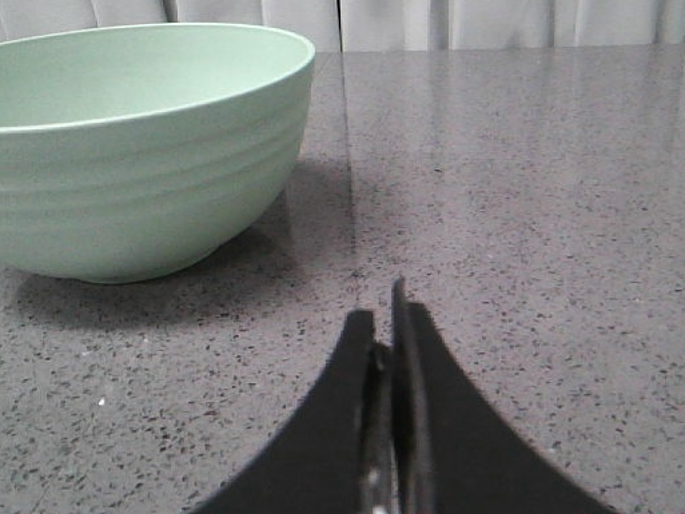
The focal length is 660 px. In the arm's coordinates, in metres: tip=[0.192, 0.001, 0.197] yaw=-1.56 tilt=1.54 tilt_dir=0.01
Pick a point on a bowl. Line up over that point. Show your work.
Bowl: at (114, 160)
Where the gripper would land: below the picture
Error right in the picture: about -0.097 m
Error up in the picture: about 0.124 m
Picture right, in the arm's axes = (cos(yaw), sin(yaw)) = (cos(-1.56), sin(-1.56)) = (0.011, -1.000)
Picture up, in the arm's axes = (-sin(yaw), cos(yaw)) = (1.000, 0.011)
Move = error right * picture right + error up * picture up = -0.097 * (0.011, -1.000) + 0.124 * (1.000, 0.011) = (0.123, 0.098) m
Target = tip + move = (0.192, 0.001) + (0.123, 0.098) = (0.315, 0.099) m
Length of the move = sqrt(0.123^2 + 0.098^2) = 0.157 m
Already lined up (within 0.02 m)? 0.157 >= 0.02, so no
